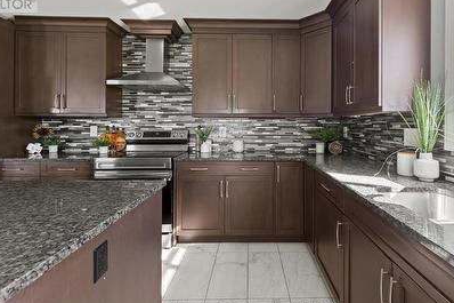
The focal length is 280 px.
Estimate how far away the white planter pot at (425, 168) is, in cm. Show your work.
Opposite edges: (426, 152), (426, 181)
Real size ≈ 16.9 cm
Apparent size = 181 - 152 = 29 px
Depth = focal length * real size / apparent size = 280 * 16.9 / 29 = 163.2 cm
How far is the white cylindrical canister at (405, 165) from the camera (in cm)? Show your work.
Opposite edges: (406, 151), (406, 176)
Real size ≈ 16.2 cm
Apparent size = 176 - 151 = 25 px
Depth = focal length * real size / apparent size = 280 * 16.2 / 25 = 181.4 cm
